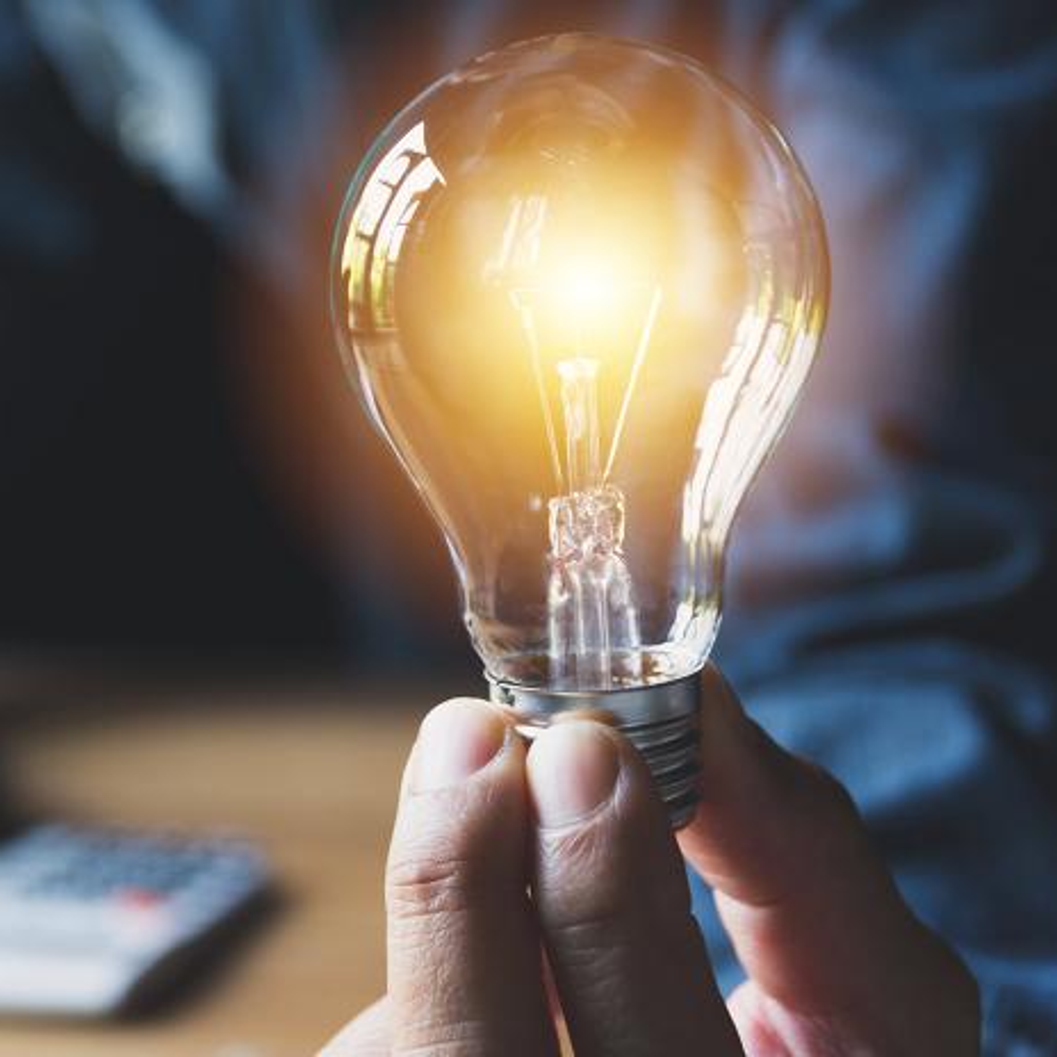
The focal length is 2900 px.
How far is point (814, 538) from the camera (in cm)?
51.0
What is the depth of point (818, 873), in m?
0.37
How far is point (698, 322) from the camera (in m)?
0.36
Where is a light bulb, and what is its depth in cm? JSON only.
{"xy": [584, 356], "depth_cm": 37.1}
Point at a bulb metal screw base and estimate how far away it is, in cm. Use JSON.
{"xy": [632, 718], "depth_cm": 33.5}
